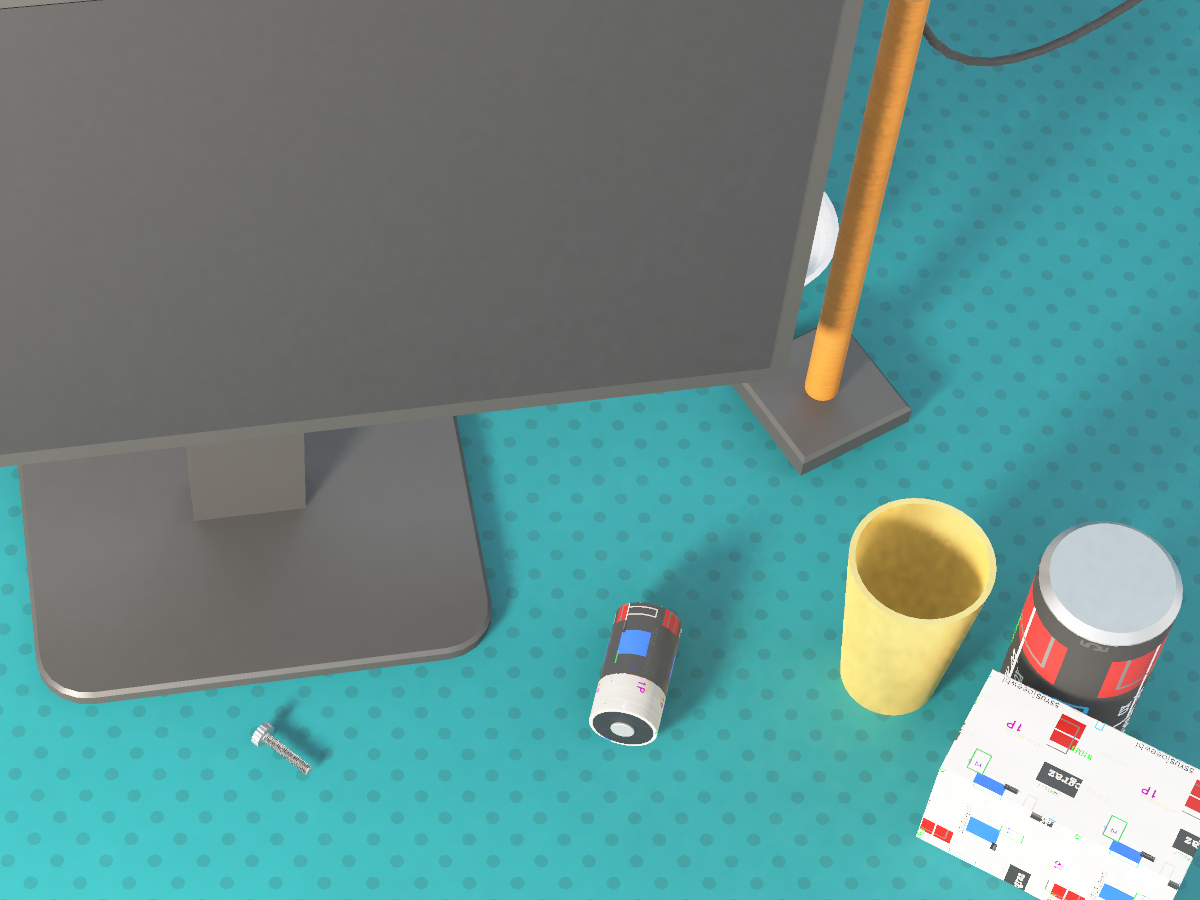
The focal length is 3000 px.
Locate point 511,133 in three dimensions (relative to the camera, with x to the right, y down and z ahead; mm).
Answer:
(-37, -132, 1254)

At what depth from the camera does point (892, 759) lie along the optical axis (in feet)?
4.728

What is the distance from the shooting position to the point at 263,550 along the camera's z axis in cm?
147.0

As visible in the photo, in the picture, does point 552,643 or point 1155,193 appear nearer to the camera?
point 552,643

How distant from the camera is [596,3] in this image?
1195mm

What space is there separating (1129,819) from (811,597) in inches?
8.37

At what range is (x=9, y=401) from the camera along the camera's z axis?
1.347 meters

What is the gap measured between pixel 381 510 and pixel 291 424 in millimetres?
99

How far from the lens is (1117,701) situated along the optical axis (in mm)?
1395

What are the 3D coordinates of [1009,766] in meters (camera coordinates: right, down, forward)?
(0.186, 0.144, 1.362)

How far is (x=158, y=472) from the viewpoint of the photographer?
1.490m

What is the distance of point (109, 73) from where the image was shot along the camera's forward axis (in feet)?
3.862

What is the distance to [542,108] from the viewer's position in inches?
48.96

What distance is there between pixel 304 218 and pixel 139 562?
0.852 feet

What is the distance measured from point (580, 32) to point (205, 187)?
171mm

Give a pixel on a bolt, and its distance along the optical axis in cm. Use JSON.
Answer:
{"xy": [281, 749], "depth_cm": 141.3}

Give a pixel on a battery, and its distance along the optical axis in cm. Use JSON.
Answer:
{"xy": [635, 674], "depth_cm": 141.9}

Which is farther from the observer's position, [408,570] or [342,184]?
[408,570]

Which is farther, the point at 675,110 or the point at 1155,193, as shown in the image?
the point at 1155,193
